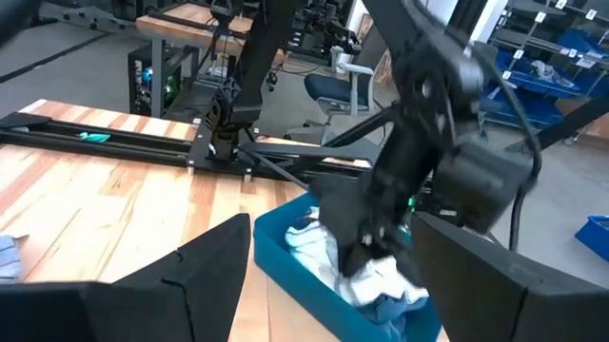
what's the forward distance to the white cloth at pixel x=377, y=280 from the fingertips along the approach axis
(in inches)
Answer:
8.2 in
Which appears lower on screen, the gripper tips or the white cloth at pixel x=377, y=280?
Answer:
the white cloth at pixel x=377, y=280
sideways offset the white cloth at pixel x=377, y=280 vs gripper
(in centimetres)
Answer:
right: 7.4 cm
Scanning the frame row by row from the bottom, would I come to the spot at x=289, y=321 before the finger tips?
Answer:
yes
